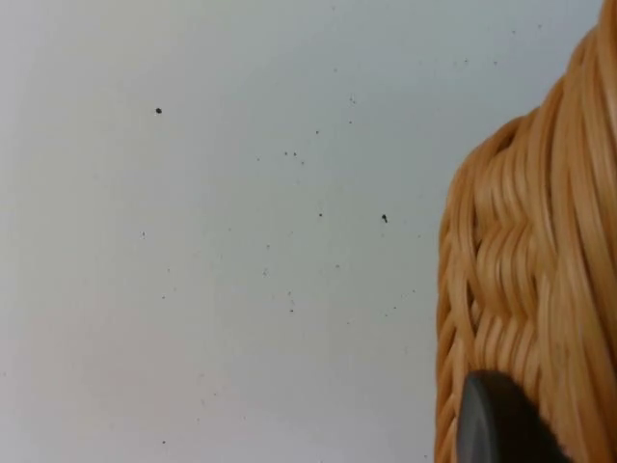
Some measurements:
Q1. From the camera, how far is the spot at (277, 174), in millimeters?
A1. The spot at (277, 174) sits about 265 mm away.

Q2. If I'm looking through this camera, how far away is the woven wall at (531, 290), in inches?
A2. Roughly 4.2 in from the viewpoint.

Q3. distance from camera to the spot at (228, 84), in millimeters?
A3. Its depth is about 260 mm.

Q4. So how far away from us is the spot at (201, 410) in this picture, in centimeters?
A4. It's 24.8 cm away.

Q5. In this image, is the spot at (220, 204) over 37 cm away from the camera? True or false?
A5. False

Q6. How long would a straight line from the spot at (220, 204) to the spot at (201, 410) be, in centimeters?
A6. That's roughly 8.7 cm.

